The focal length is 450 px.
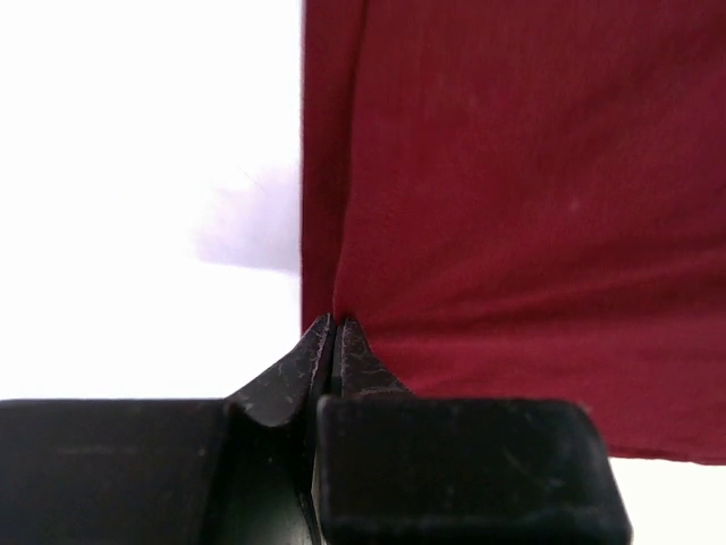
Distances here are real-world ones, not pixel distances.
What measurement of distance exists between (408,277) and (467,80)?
7.0 cm

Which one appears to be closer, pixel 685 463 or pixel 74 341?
pixel 74 341

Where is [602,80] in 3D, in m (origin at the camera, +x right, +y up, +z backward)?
(0.076, 0.060, -0.135)

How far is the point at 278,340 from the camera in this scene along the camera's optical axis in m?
0.194

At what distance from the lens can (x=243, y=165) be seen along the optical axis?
0.156 meters

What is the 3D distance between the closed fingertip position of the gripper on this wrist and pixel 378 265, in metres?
0.031

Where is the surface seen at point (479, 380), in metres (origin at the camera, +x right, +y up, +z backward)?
(0.056, -0.046, -0.198)

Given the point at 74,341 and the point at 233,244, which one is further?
the point at 74,341

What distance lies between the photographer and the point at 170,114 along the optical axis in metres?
0.149

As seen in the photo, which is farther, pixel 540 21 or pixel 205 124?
pixel 205 124

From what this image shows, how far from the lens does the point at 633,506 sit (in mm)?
238

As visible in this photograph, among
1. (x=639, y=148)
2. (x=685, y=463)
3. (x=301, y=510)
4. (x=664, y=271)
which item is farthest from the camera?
(x=685, y=463)

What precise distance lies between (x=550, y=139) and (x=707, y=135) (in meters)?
0.052

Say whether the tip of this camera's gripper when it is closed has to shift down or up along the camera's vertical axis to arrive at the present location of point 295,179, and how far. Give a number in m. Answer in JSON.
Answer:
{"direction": "up", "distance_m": 0.051}

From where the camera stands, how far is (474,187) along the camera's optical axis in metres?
0.153

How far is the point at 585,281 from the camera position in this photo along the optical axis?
172mm

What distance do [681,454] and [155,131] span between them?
274 millimetres

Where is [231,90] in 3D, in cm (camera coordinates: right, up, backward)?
(-4.0, 6.1, -14.4)

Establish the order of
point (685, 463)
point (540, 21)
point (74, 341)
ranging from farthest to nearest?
point (685, 463), point (74, 341), point (540, 21)

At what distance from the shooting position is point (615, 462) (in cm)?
22.3

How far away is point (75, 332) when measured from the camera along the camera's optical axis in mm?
197

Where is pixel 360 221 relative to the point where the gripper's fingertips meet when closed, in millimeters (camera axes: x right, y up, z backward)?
(7, 37, -12)

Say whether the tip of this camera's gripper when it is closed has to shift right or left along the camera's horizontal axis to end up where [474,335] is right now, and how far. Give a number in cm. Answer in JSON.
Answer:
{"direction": "right", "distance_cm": 5.4}

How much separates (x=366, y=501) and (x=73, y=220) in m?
0.181

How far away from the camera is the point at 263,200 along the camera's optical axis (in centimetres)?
16.3

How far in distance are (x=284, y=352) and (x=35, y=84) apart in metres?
0.133

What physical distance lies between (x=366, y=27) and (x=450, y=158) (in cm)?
4.8
